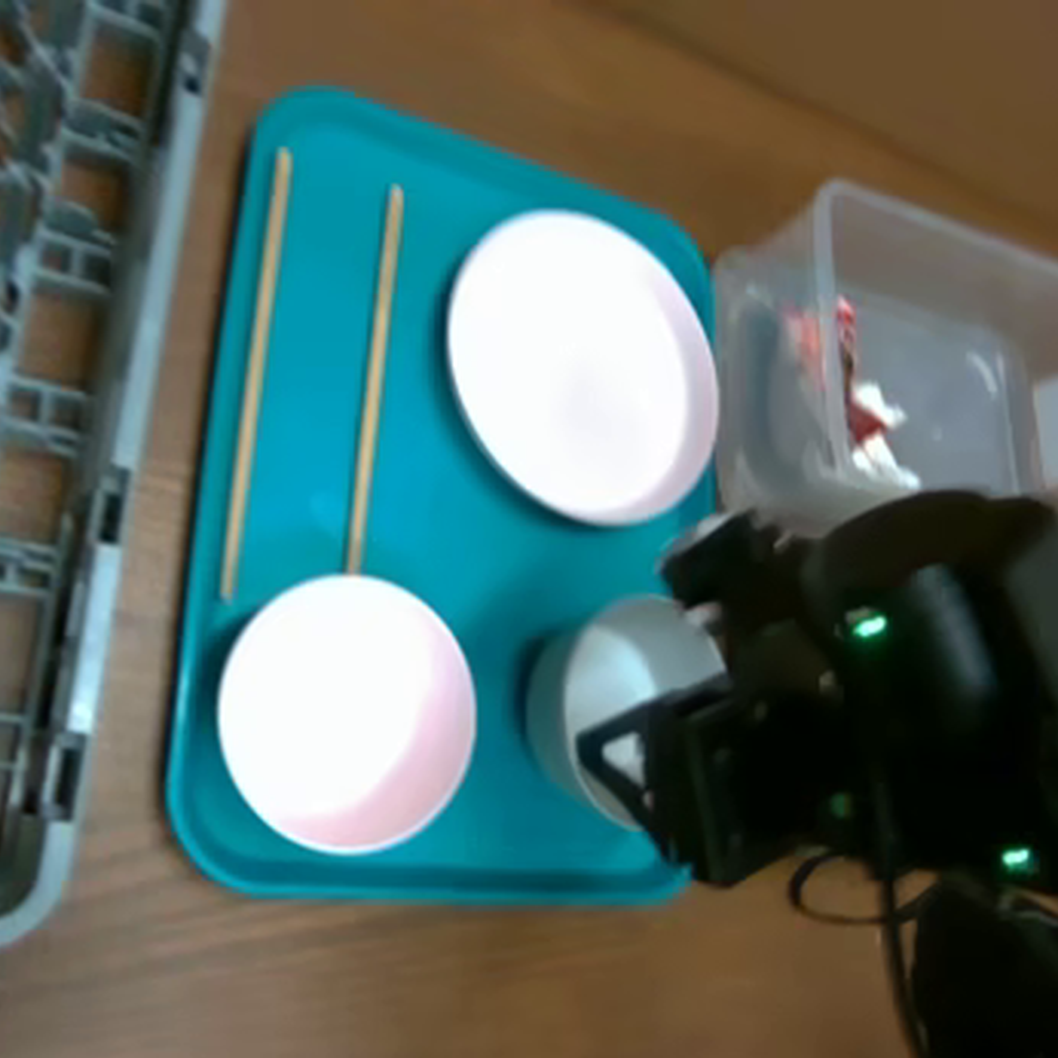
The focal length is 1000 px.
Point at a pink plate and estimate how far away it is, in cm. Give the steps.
Pixel: (347, 683)
Opposite edges: (347, 576), (347, 851)
Span in the image = 851 - 576 = 275 px
True span ≈ 12.0 cm
Distance from the camera = focal length × true span / span in the image = 1000 × 12.0 / 275 = 43.6 cm
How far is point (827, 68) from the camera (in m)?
0.709
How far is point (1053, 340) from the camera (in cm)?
74.2
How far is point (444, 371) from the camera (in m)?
0.546
